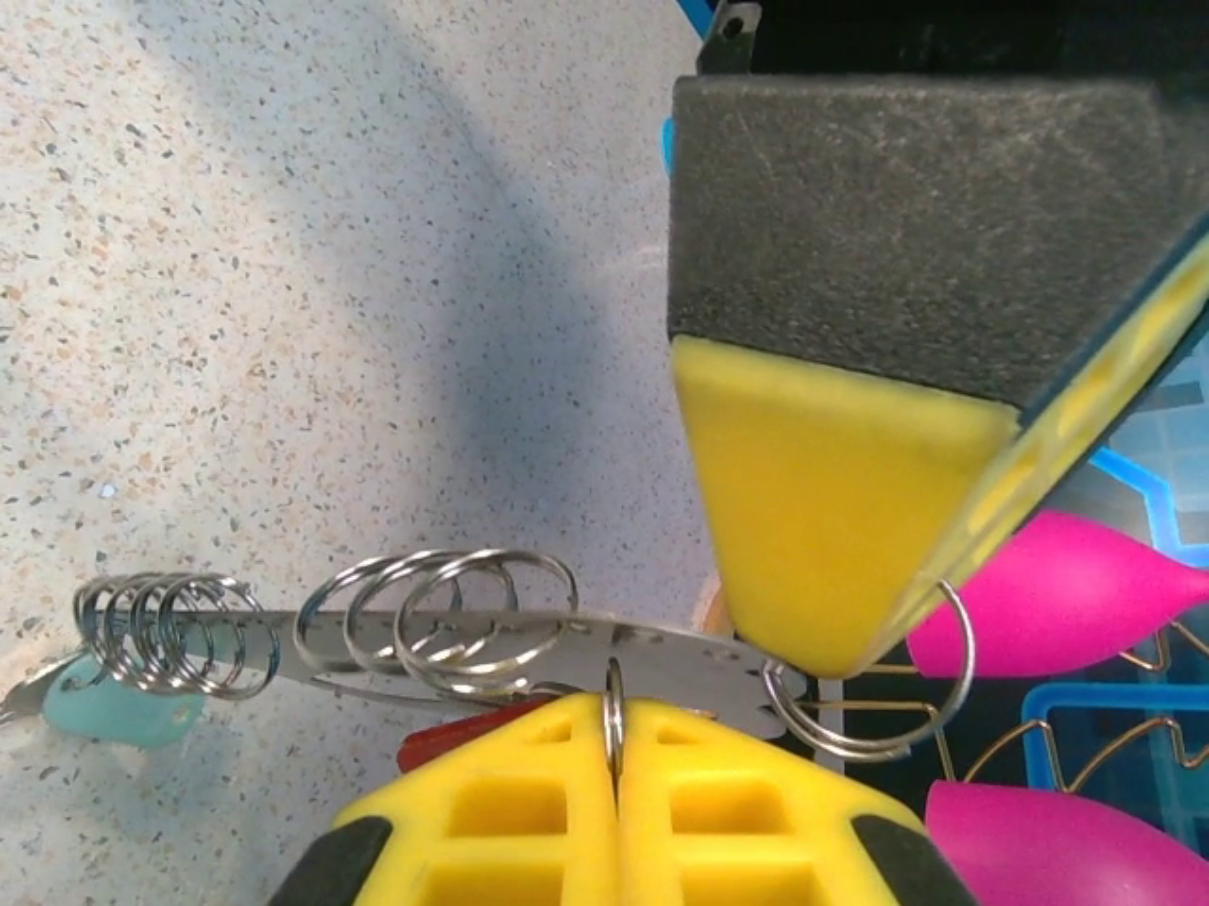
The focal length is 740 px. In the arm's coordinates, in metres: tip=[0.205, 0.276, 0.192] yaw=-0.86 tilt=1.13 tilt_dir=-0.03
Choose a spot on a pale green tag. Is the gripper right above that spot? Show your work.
Pale green tag: at (112, 714)
Going straight down, the gripper lands at: (60, 700)
Offset right in the image ≈ 0.012 m
Offset up in the image ≈ -0.004 m
Image right, in the arm's axes = (cos(yaw), sin(yaw)) = (cos(-0.86), sin(-0.86)) = (0.652, -0.758)
Image up, in the arm's axes = (-sin(yaw), cos(yaw)) = (0.758, 0.652)
Move = offset right × image right + offset up × image up = 0.012 × (0.652, -0.758) + (-0.004) × (0.758, 0.652) = (0.005, -0.012) m
Goal = tip + move = (0.205, 0.276) + (0.005, -0.012) = (0.210, 0.264) m
Distance to move = √(0.005² + (-0.012)²) = 0.013 m
Lined up (within 0.02 m)? 0.013 < 0.02, so yes
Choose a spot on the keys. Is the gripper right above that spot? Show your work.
Keys: at (614, 721)
Going straight down, the gripper lands at: (60, 700)
Offset right in the image ≈ -0.010 m (measured in the arm's xy plane; from this camera angle, the point appears right of the landing spot)
Offset up in the image ≈ 0.002 m
Image right, in the arm's axes = (cos(yaw), sin(yaw)) = (cos(-0.86), sin(-0.86)) = (0.652, -0.758)
Image up, in the arm's axes = (-sin(yaw), cos(yaw)) = (0.758, 0.652)
Move = offset right × image right + offset up × image up = -0.010 × (0.652, -0.758) + 0.002 × (0.758, 0.652) = (-0.005, 0.009) m
Goal = tip + move = (0.205, 0.276) + (-0.005, 0.009) = (0.200, 0.285) m
Distance to move = √((-0.005)² + 0.009²) = 0.010 m
Lined up (within 0.02 m)? 0.010 < 0.02, so yes
